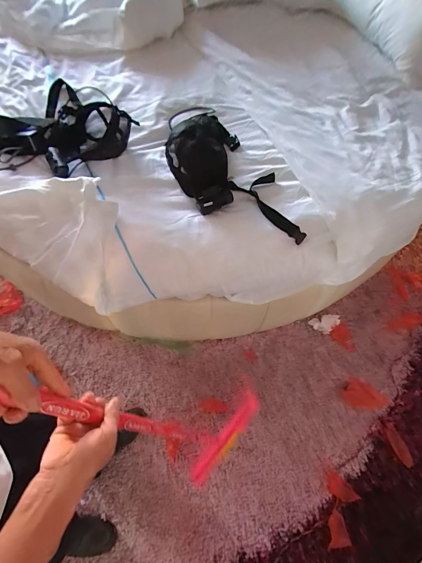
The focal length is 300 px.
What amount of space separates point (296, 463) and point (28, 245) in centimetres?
109.7

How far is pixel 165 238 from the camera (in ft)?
2.615

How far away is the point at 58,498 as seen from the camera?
1.058 feet

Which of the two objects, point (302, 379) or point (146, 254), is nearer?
point (146, 254)

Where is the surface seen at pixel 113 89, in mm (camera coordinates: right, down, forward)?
(-326, -646, 997)

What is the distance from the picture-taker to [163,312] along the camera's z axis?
38.16 inches

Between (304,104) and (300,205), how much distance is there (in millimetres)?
377

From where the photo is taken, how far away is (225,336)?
1172mm

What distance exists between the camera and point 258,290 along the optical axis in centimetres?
88.8

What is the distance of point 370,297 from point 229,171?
2.778 feet

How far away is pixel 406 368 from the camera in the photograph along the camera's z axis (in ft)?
3.855

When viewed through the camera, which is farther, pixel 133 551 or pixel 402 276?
pixel 402 276

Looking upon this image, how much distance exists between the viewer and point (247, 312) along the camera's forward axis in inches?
38.46

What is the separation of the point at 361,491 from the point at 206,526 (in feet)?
1.722

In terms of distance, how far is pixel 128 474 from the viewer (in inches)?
38.91

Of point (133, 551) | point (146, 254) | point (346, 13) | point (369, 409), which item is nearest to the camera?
point (146, 254)

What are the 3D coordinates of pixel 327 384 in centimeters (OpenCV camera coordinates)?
(44.5, 39.5, 113.7)

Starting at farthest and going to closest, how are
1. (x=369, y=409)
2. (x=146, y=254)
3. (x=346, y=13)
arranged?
(x=346, y=13), (x=369, y=409), (x=146, y=254)

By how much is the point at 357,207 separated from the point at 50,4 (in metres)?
1.189

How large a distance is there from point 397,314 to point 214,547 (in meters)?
1.095

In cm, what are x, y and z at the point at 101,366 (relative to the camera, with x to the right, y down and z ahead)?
(-42.3, 32.7, 115.0)

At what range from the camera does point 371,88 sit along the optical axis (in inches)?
41.77

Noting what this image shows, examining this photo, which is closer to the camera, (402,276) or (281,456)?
(281,456)
